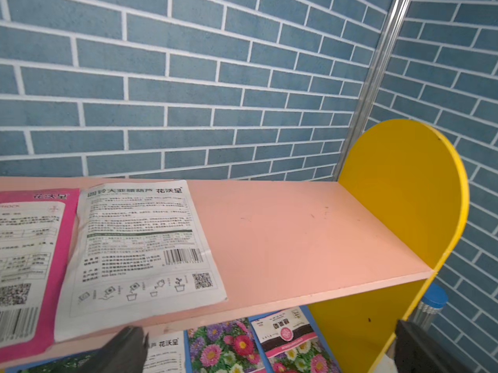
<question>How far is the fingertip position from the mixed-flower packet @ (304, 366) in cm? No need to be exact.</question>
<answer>44 cm.</answer>
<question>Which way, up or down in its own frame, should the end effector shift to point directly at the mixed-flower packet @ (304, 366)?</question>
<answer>Down.</answer>
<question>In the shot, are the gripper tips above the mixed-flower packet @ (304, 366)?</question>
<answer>Yes.</answer>
